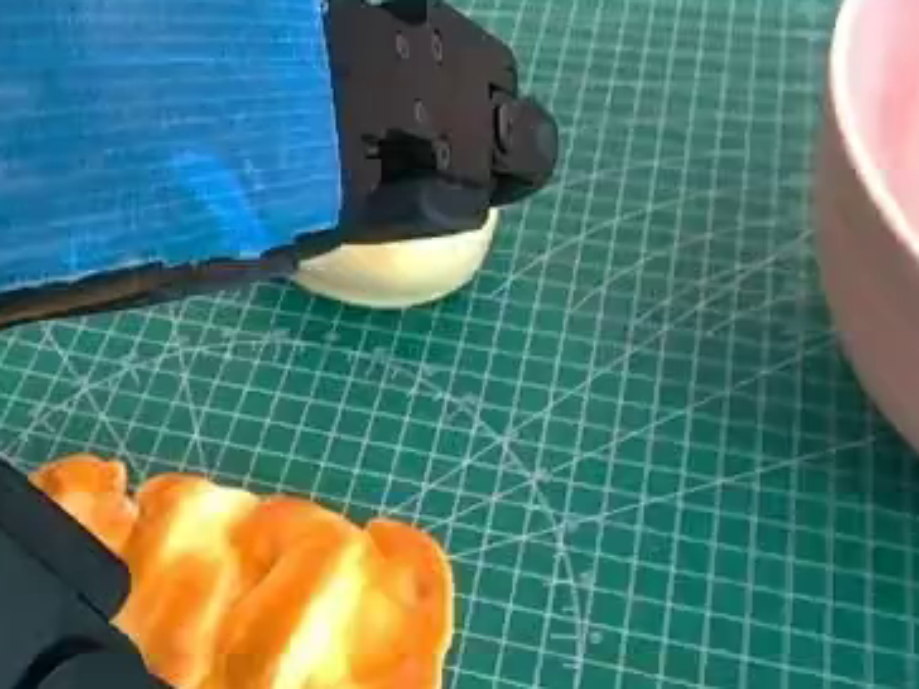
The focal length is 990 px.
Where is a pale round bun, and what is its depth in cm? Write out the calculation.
Position in the image: (420, 271)
Edges: (313, 292), (489, 247)
Size in pixels = √((489 − 313)² + (292 − 247)²) = 182 px
Real size ≈ 5.5 cm
Depth = focal length × real size ÷ size in pixels = 990 × 5.5 ÷ 182 = 29.9 cm
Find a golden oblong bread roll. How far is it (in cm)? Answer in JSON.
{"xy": [291, 619], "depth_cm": 21.1}
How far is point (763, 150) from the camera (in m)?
0.34
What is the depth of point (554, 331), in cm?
30.1
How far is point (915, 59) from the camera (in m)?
0.27
